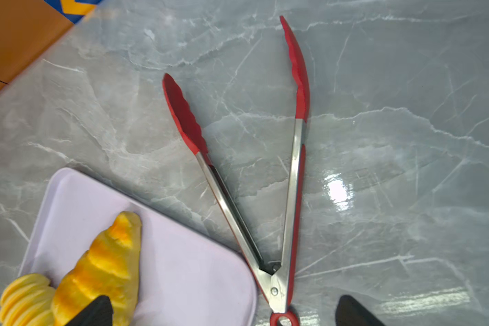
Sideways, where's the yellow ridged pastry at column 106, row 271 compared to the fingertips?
113 millimeters to the left
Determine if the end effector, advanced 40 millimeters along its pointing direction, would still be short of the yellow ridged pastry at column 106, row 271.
Yes
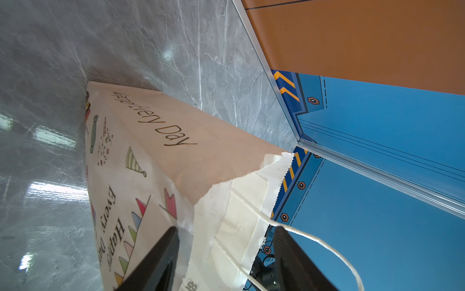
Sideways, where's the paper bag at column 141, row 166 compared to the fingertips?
62 millimeters to the left
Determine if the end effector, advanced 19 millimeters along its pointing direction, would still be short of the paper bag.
Yes
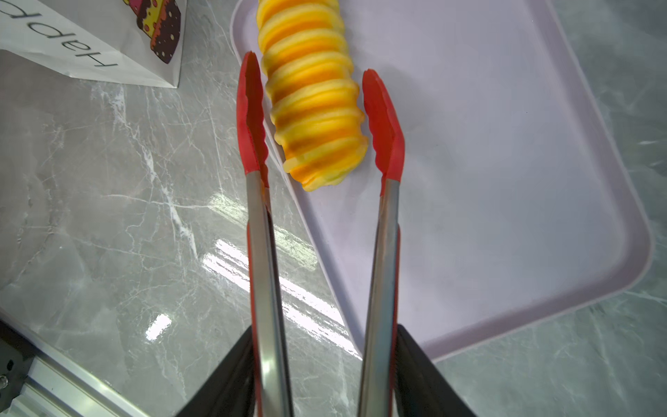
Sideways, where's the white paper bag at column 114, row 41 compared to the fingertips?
145 millimeters to the left
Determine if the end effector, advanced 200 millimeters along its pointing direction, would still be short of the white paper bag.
No
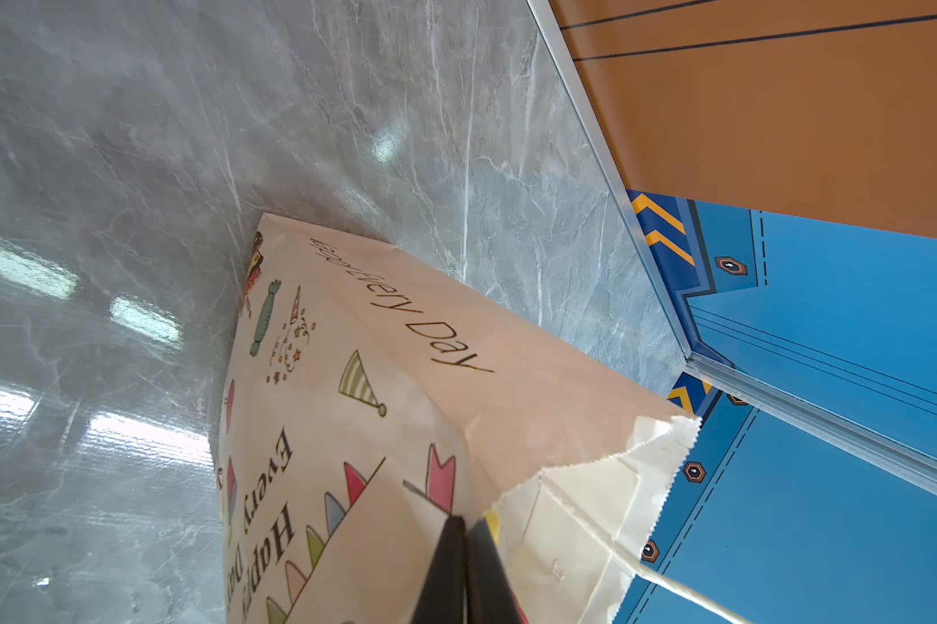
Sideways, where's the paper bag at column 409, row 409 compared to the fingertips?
18 millimeters to the left
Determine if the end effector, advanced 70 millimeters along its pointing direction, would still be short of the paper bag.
No
